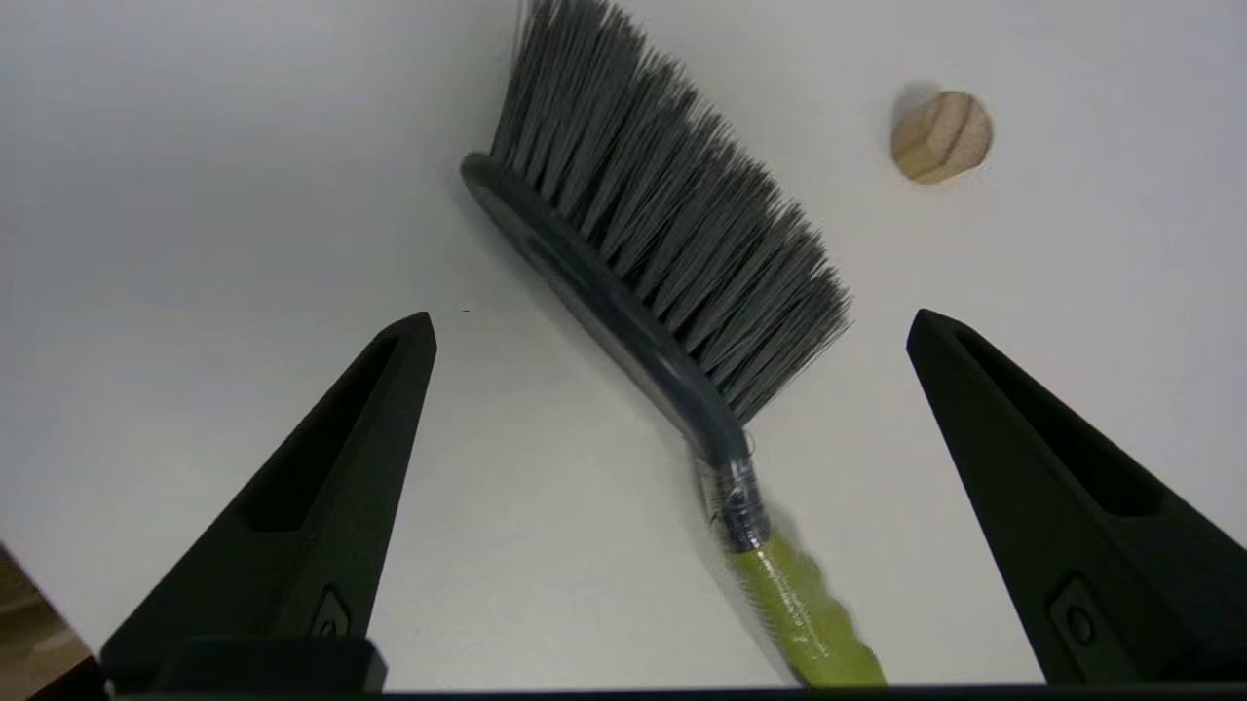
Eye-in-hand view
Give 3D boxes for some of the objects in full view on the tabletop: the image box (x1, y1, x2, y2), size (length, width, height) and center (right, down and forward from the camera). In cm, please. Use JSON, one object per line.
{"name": "wooden block", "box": [891, 92, 993, 185], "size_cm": [3.2, 3.1, 2.2], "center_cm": [13.0, -8.7, 25.7]}

